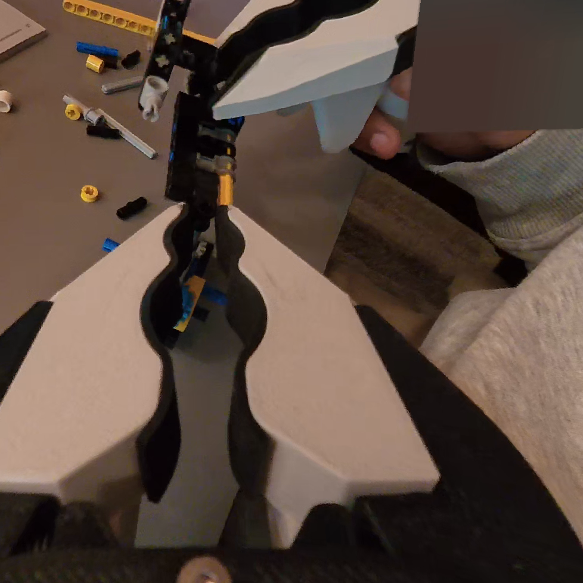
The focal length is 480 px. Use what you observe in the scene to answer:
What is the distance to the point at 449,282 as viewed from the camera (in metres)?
1.447

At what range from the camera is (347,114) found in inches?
7.70

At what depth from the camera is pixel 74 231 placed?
193 mm

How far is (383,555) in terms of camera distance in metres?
0.063

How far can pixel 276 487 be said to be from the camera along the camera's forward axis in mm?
75

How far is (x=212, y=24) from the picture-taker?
33.2 cm

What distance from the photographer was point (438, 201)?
0.340 metres

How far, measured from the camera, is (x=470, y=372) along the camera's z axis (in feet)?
0.689

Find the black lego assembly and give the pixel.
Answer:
(185, 134)
